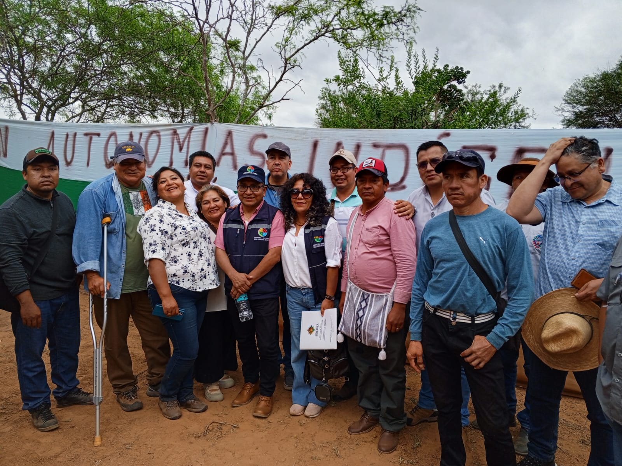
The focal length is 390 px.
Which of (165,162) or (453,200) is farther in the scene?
(165,162)

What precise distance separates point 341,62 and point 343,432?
6327 millimetres

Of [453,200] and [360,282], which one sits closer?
[453,200]

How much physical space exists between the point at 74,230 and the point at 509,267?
10.5ft

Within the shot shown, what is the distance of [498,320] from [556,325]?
1.20 feet

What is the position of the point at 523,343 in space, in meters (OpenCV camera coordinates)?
(1.90, 0.99, 3.48)

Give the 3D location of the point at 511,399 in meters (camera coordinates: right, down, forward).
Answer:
(1.61, 1.34, 3.11)

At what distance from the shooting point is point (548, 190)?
8.25 ft

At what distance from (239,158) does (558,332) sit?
4.07m

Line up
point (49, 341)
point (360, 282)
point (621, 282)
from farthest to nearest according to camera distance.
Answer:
1. point (49, 341)
2. point (360, 282)
3. point (621, 282)

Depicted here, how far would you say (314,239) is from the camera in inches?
119

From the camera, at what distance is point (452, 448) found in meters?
2.35

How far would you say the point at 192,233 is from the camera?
304 centimetres

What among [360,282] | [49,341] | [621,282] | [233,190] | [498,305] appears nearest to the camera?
[621,282]

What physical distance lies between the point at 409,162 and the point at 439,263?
2.52 metres

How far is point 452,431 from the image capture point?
7.68 feet

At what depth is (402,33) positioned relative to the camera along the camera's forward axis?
7566 mm

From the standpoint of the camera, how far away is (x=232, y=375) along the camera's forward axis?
401 centimetres

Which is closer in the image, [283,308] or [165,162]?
[283,308]

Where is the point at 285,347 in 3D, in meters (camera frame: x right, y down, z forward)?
(-0.24, 1.11, 3.73)

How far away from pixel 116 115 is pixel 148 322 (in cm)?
866

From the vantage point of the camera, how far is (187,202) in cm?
331

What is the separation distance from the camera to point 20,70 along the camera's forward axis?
8.55 m
